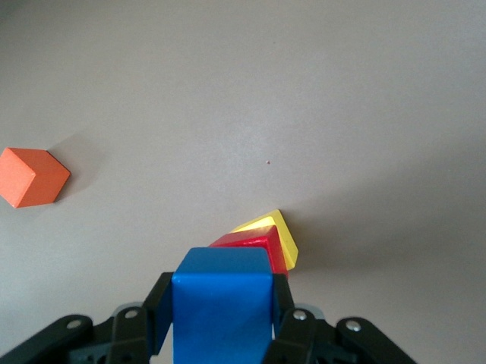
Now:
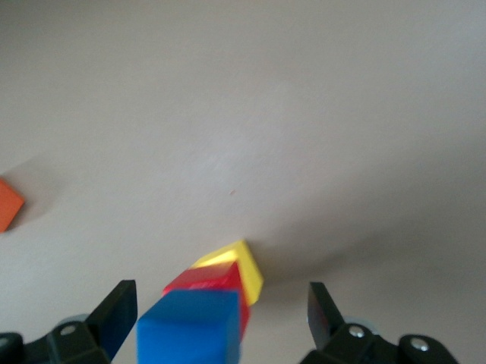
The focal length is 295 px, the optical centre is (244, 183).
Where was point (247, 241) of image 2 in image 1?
[282, 211]
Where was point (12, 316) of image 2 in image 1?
[62, 280]
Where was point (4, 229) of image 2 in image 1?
[53, 200]
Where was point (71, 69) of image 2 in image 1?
[112, 45]
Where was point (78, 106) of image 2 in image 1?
[118, 81]
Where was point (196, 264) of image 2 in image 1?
[234, 230]
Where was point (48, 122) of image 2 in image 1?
[91, 97]
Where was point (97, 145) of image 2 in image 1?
[137, 118]
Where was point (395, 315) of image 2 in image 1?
[435, 286]
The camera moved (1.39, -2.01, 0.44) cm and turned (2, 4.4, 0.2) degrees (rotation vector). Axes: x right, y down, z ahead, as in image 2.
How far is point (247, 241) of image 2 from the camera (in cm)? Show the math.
In image 1: (282, 211)
Lens distortion: small
Without the rotation = (282, 211) rotated by (-2, -4.4, -0.2) degrees = (259, 221)
Parallax in y = 221 - 241 = -20 px
Pixels from centre = 221 - 183 = 38 px
Depth = (focal length * move down - pixels from centre * move ahead) / parallax = (295 * (-2.01) - 38 * 0.44) / (-20) = (-592.95 - 16.72) / (-20) = -609.67 / (-20) = 30.5 cm
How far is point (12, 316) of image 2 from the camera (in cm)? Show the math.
In image 1: (62, 280)
Lens distortion: small
Without the rotation = (62, 280) rotated by (-2, -4.4, -0.2) degrees = (27, 298)
Parallax in y = 298 - 316 = -18 px
Pixels from centre = 298 - 183 = 115 px
Depth = (focal length * move down - pixels from centre * move ahead) / parallax = (295 * (-2.01) - 115 * 0.44) / (-18) = (-592.95 - 50.6) / (-18) = -643.55 / (-18) = 35.8 cm
